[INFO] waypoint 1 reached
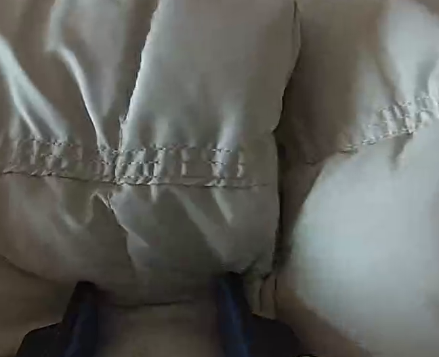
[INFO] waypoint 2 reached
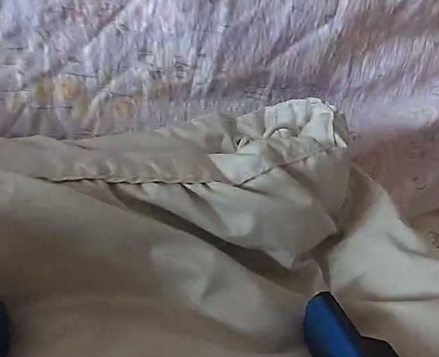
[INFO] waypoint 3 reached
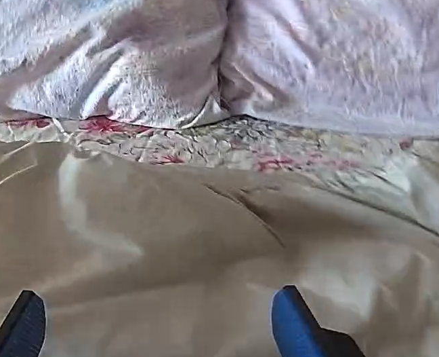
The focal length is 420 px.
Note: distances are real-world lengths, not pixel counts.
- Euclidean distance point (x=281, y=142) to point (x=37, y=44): 29cm
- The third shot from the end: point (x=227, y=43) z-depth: 10cm
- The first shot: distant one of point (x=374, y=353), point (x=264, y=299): point (x=264, y=299)
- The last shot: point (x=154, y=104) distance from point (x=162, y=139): 4cm
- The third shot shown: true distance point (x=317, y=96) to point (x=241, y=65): 9cm
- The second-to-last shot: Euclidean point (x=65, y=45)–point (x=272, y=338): 15cm
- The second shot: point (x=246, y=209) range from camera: 12cm
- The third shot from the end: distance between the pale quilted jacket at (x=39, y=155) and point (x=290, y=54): 7cm
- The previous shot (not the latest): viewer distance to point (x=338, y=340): 10cm
